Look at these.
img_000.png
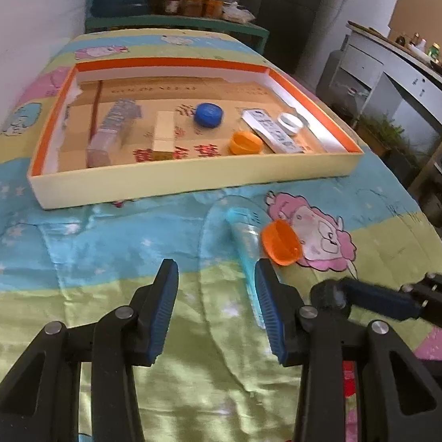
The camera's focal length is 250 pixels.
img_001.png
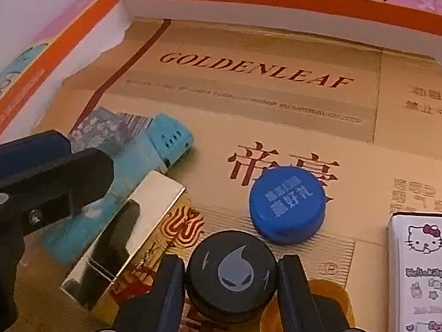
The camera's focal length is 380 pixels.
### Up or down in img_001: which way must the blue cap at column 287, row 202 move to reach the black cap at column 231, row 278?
Down

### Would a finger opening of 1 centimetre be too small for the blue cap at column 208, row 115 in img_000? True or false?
True

